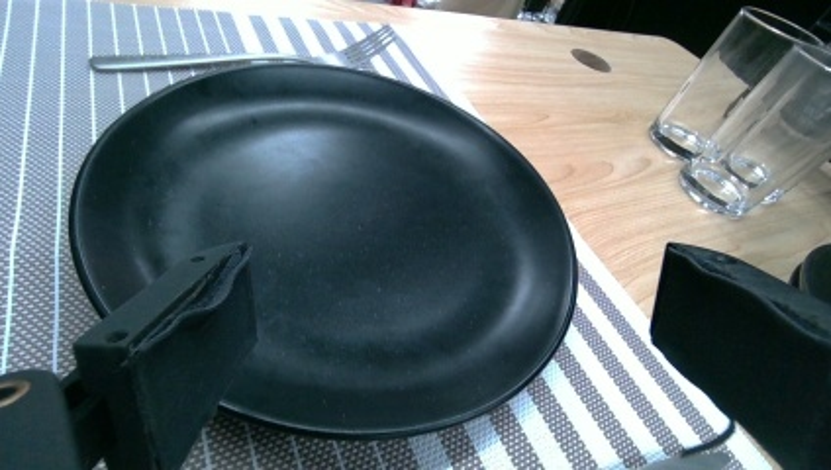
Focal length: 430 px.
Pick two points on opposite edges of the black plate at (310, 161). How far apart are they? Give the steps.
Real span ≈ 19.5 cm
Edges: (75, 188), (571, 312)
Span in the image = sqrt((571 - 75)^2 + (312 - 188)^2) = 511 px
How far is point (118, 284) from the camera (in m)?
0.136
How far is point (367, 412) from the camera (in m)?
0.134
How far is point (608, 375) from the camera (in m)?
0.197
